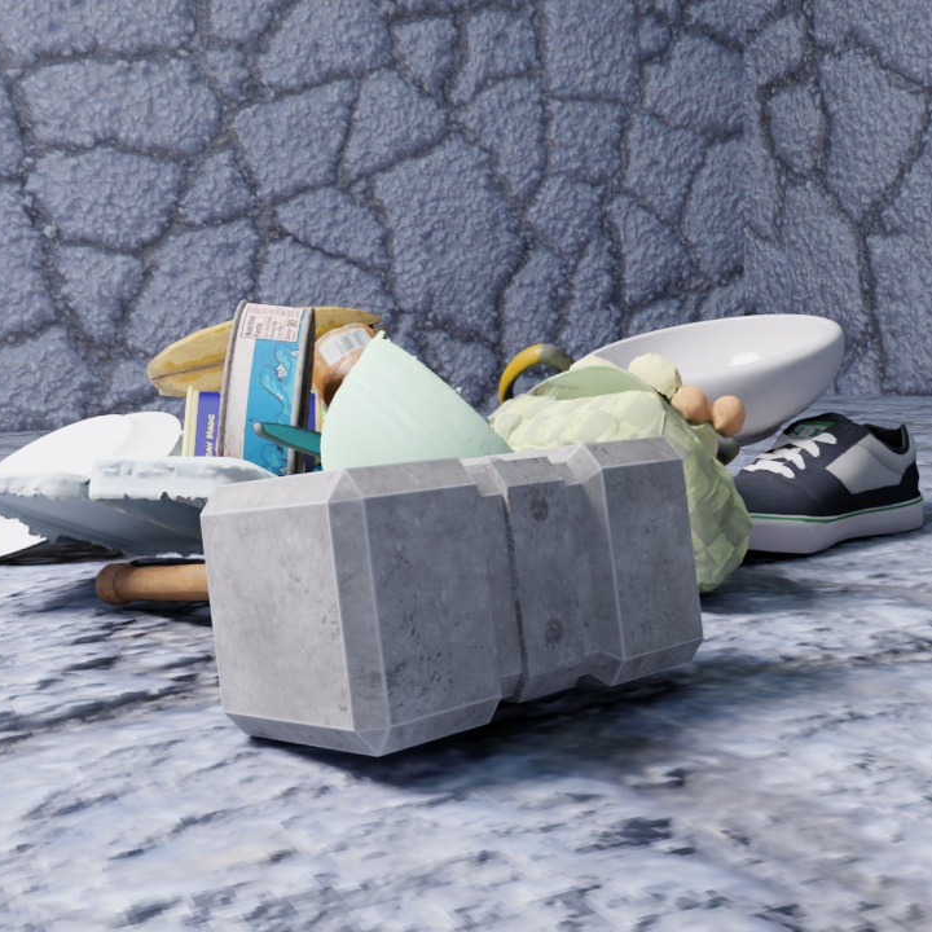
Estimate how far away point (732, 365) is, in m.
0.78
